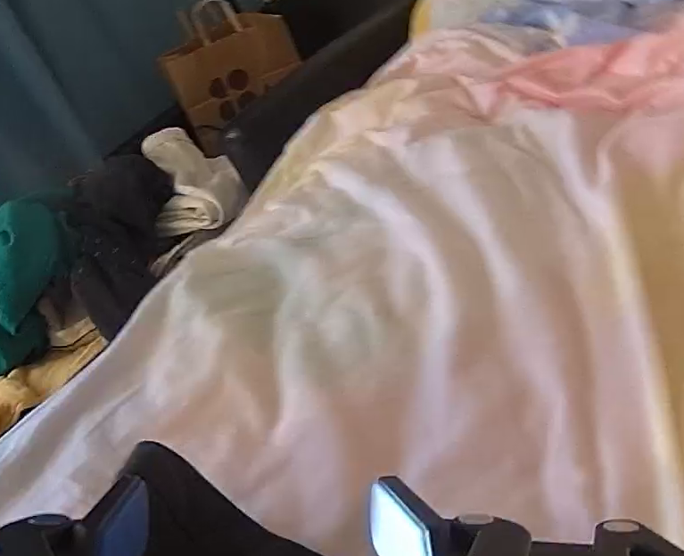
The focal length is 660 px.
Camera distance of the bed at 469,282? A rough figure will do.

roughly 241 millimeters

I want to know how far the spot at 464,470 is from the camera. A rough figure will do.

roughly 186 millimeters

how far apart the spot at 173,1 and the bed at 469,282
A rough figure will do.

roughly 1453 millimeters

Work out how far the spot at 538,292 is from the spot at 119,77. A rough figure will do.

roughly 983 millimeters

